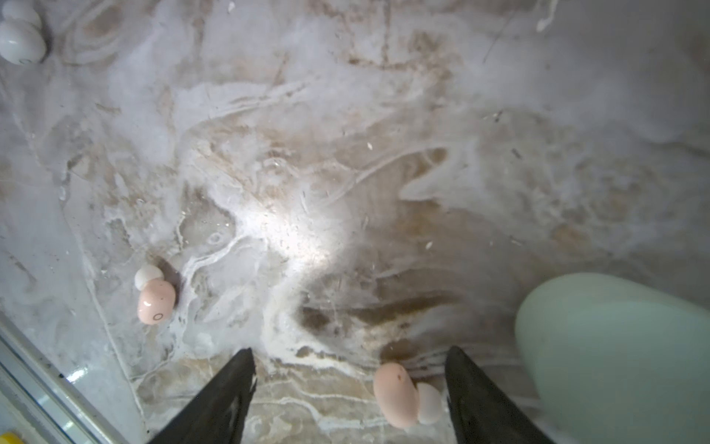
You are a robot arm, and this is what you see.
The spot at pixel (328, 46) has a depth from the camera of 9 centimeters.
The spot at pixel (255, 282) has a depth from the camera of 12 centimeters.
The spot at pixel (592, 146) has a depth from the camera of 7 centimeters.
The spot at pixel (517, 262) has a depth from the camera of 8 centimeters.
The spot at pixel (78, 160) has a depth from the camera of 14 centimeters.
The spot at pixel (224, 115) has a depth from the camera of 11 centimeters.
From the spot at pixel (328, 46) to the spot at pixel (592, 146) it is 9 centimeters.
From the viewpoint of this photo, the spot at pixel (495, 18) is 7 centimeters away.
